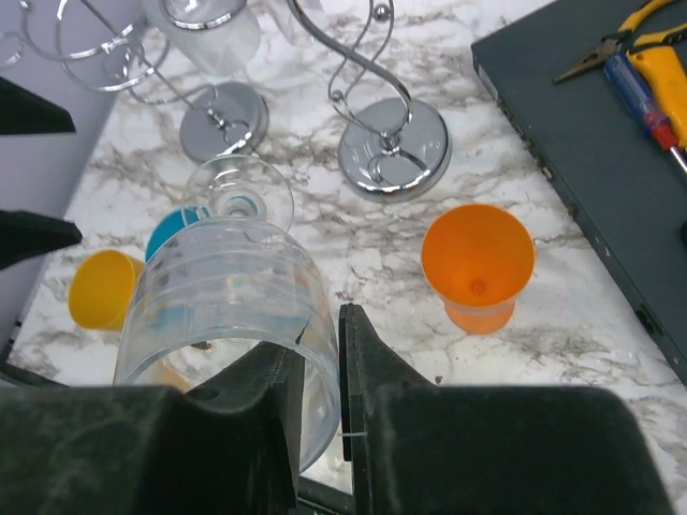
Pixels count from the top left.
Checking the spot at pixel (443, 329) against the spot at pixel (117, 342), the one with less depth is the spot at pixel (443, 329).
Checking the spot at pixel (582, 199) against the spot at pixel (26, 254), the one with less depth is the spot at pixel (26, 254).
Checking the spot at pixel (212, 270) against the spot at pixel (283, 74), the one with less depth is the spot at pixel (212, 270).
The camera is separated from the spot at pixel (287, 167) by 598 mm.
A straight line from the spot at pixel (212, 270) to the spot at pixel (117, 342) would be 558 mm long.
